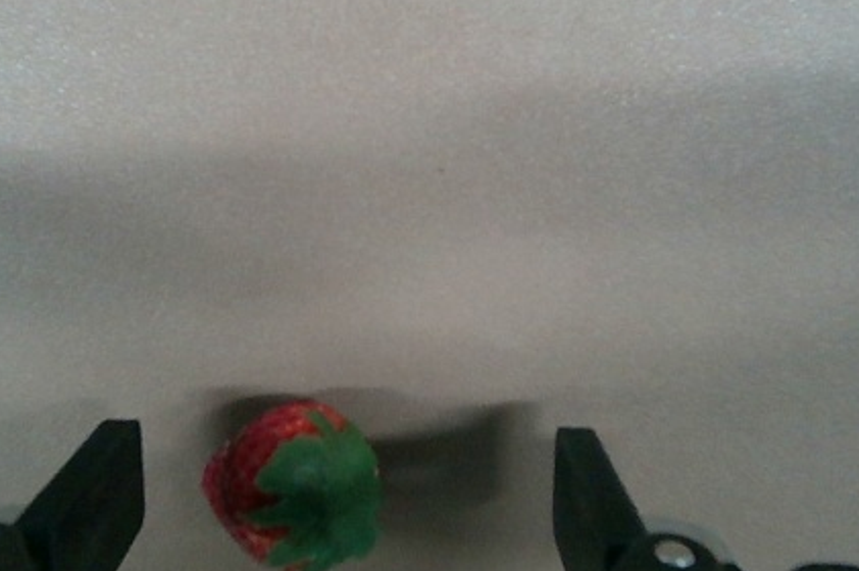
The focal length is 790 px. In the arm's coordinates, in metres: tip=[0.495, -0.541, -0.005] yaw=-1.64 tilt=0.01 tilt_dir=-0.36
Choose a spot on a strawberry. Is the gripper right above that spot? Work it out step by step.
Strawberry: pixel (294, 488)
Spot straight below the gripper: (348, 478)
Error right in the image ≈ -0.008 m
Error up in the image ≈ 0.009 m
Image right, in the arm's axes = (cos(yaw), sin(yaw)) = (cos(-1.64), sin(-1.64)) = (-0.069, -0.998)
Image up, in the arm's axes = (-sin(yaw), cos(yaw)) = (0.998, -0.069)
Move = error right * image right + error up * image up = -0.008 * (-0.069, -0.998) + 0.009 * (0.998, -0.069) = (0.010, 0.007) m
New position = tip + move = (0.495, -0.541) + (0.010, 0.007) = (0.505, -0.534) m
Length of the move = sqrt(0.010^2 + 0.007^2) = 0.012 m
Lined up (within 0.02 m)? 0.012 < 0.02, so yes
